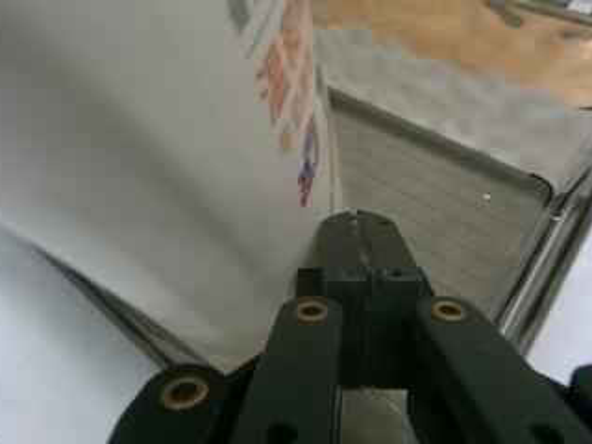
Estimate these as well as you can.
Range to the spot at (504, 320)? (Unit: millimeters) Somewhere near 148 mm.
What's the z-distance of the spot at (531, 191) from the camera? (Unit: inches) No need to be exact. Roughly 7 in from the viewpoint.
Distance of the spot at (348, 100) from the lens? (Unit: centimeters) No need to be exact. I'd say 22 cm.
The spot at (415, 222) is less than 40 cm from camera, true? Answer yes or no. yes
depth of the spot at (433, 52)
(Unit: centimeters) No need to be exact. 16 cm.
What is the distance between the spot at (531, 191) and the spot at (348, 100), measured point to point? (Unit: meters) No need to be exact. The distance is about 0.10 m.
